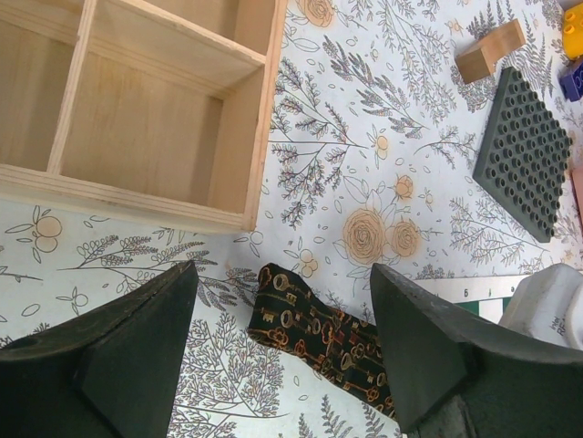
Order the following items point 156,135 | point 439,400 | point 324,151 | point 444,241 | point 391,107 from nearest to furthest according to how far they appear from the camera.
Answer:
point 439,400
point 156,135
point 324,151
point 391,107
point 444,241

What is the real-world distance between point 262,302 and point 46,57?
15.2cm

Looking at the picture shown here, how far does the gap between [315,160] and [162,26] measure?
0.415 ft

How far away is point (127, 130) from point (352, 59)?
0.549 feet

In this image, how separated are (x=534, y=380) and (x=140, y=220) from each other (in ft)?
0.571

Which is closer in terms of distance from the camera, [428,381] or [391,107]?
[428,381]

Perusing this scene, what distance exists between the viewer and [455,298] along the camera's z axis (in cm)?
32.2

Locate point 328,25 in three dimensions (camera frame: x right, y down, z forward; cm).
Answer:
(2.6, -13.4, 27.1)

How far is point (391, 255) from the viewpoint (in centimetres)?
29.0

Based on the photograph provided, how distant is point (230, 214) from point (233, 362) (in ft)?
0.324

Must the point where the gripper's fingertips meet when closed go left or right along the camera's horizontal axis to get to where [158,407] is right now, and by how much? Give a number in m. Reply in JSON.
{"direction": "left", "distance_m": 0.032}

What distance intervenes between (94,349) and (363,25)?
0.289 metres

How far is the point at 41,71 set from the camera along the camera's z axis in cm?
17.6

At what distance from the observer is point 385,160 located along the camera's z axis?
0.292m

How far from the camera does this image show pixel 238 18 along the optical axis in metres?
0.228

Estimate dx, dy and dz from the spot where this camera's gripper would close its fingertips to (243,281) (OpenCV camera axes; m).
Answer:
(-0.024, 0.016, 0.077)

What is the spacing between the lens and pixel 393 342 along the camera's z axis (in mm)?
117

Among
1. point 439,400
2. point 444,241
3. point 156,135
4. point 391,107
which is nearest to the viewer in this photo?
point 439,400

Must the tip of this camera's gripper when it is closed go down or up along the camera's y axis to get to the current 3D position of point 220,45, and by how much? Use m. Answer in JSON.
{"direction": "up", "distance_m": 0.095}

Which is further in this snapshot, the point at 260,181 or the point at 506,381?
the point at 260,181

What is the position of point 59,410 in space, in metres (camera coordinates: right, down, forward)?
(-0.036, 0.030, 0.060)

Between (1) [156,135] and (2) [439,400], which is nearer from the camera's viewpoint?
(2) [439,400]

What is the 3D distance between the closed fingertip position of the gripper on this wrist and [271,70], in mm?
95

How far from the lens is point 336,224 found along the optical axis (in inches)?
10.41

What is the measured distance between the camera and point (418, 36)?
321mm

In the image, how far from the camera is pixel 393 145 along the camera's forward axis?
297 mm

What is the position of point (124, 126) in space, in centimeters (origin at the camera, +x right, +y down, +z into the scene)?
(-8.3, -4.6, 19.4)
